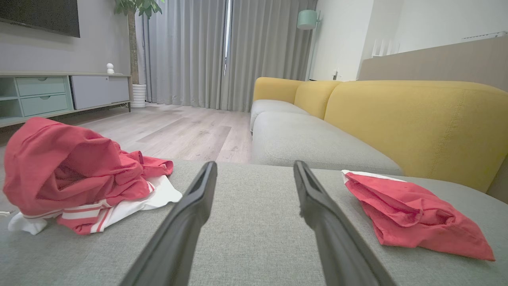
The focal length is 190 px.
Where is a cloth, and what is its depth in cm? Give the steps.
Location: (71, 170)
Endpoints: (68, 227), (97, 133)
Size in the image = sqrt((97 - 68)^2 + (227 - 133)^2) = 98 px
Real size: about 12.6 cm
Distance from the camera = focal length * real size / size in the image = 190 * 12.6 / 98 = 24.4 cm
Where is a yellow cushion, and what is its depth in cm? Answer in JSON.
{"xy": [433, 123], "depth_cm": 68.1}
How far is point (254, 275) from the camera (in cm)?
21.5
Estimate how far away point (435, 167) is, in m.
0.679
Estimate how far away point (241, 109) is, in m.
3.757
